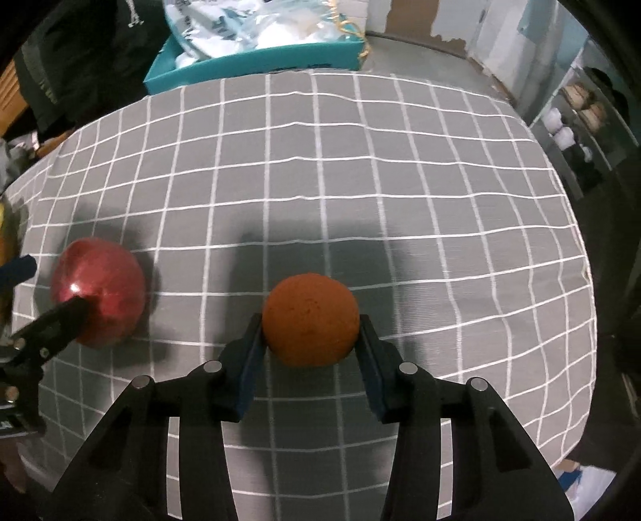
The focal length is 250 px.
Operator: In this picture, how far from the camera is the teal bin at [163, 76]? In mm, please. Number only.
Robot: 257
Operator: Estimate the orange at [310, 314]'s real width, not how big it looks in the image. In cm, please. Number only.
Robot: 4
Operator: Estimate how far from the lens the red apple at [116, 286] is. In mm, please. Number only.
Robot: 115
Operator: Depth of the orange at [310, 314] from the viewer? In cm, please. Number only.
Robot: 10
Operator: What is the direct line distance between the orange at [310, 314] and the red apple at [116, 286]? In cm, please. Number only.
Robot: 12
